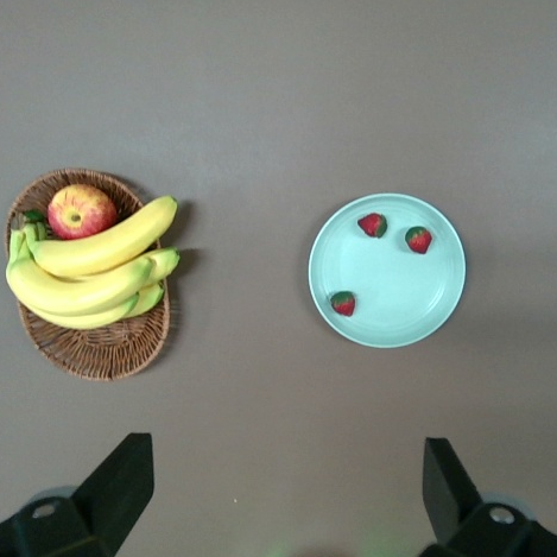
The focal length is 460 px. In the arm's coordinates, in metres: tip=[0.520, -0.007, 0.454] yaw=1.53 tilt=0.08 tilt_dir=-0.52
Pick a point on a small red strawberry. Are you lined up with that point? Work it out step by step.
Small red strawberry: pixel (418, 239)
Where the gripper would land: (323, 282)
Gap right in the picture ≈ 0.120 m
Gap up in the picture ≈ 0.055 m
Picture right, in the arm's axes = (cos(yaw), sin(yaw)) = (cos(1.53), sin(1.53)) = (0.041, 0.999)
Picture up, in the arm's axes = (-sin(yaw), cos(yaw)) = (-0.999, 0.041)
Move = gap right × picture right + gap up × picture up = 0.120 × (0.041, 0.999) + 0.055 × (-0.999, 0.041) = (-0.050, 0.122) m
Goal = tip + move = (0.520, -0.007) + (-0.050, 0.122) = (0.470, 0.115) m
Length of the move = √((-0.050)² + 0.122²) = 0.132 m
Lined up (within 0.02 m)? 0.132 ≥ 0.02, so no
